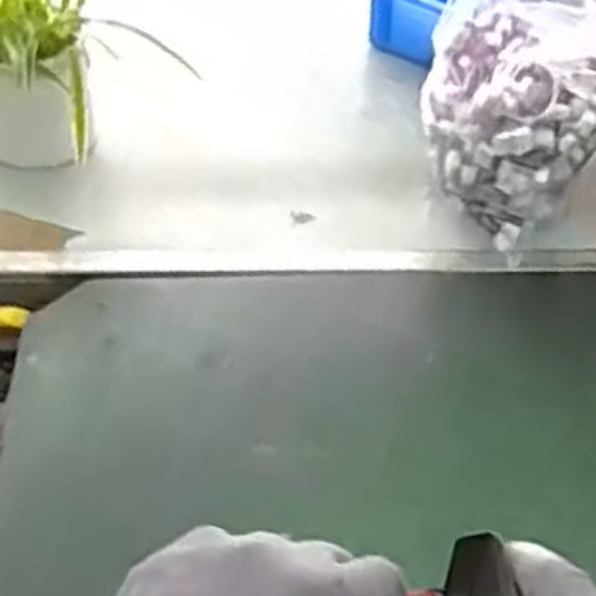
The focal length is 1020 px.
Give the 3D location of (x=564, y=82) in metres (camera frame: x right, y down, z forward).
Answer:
(0.193, -0.156, 0.724)

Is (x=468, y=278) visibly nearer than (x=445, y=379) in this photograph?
No

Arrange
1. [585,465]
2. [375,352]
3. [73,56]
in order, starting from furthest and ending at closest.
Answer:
[73,56] > [375,352] > [585,465]

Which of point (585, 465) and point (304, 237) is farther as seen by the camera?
point (304, 237)

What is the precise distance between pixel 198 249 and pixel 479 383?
24.2 centimetres

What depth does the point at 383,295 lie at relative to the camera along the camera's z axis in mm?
755

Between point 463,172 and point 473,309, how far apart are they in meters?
0.107

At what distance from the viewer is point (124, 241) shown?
79.1 centimetres

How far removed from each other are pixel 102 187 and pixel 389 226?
0.754ft

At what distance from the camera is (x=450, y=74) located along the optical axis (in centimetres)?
77.7

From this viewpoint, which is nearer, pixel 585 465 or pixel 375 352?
pixel 585 465

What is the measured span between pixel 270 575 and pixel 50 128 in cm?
57.7

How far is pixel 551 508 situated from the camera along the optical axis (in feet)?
1.978

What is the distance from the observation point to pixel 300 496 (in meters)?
0.623

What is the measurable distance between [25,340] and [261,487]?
0.678 ft

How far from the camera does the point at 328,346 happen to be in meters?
0.717

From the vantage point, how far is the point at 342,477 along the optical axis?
2.075 ft

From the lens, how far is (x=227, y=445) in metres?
0.652

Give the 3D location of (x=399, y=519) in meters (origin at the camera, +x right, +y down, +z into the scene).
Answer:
(0.061, 0.134, 0.607)

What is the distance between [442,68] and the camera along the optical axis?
788 mm

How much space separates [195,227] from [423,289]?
0.183 m

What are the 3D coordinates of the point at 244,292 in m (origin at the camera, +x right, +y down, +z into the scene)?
(-0.038, -0.004, 0.761)

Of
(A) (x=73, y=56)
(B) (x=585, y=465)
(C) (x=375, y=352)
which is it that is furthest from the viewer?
(A) (x=73, y=56)
